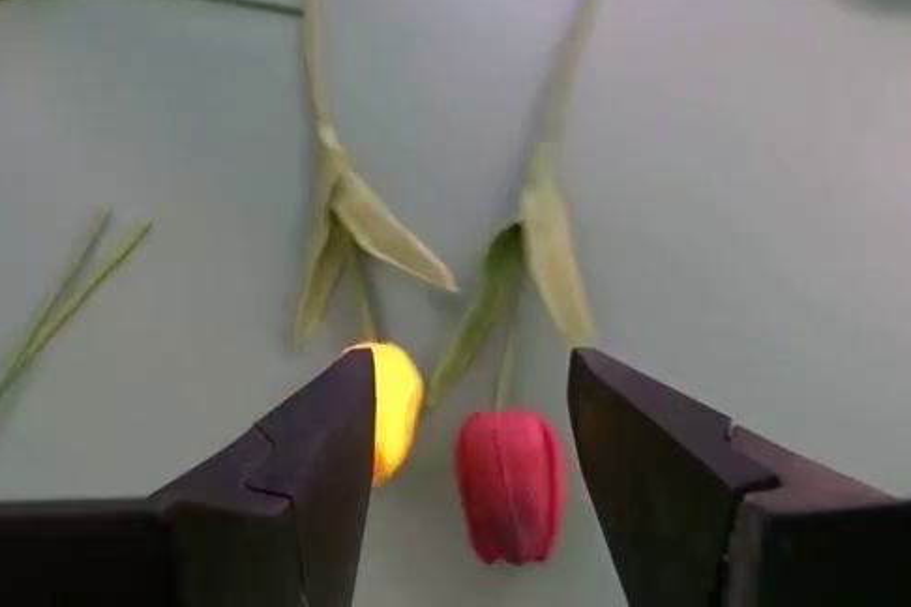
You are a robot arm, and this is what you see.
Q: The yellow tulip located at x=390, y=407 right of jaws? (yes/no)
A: no
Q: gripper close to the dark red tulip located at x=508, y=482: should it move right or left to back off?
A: left
